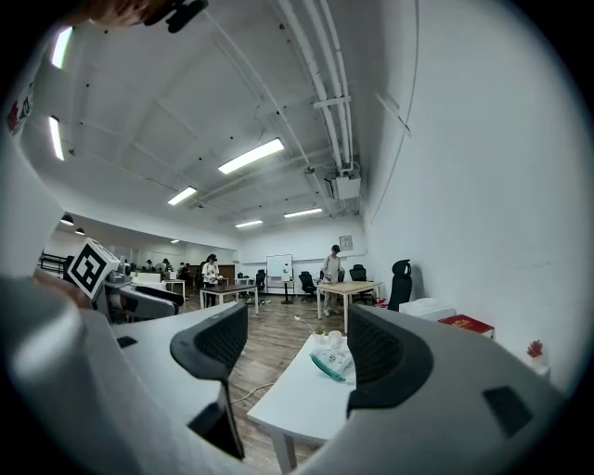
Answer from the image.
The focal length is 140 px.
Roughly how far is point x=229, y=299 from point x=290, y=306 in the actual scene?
About 8.6 feet, straight-line.
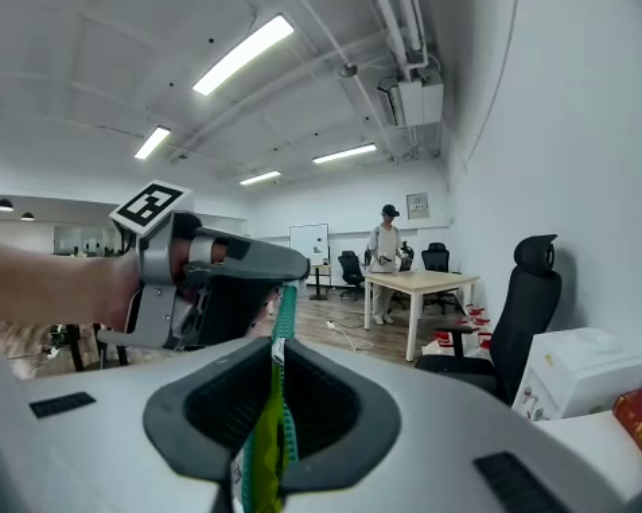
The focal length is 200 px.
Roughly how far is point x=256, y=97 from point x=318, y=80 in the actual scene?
About 3.5 feet, straight-line.
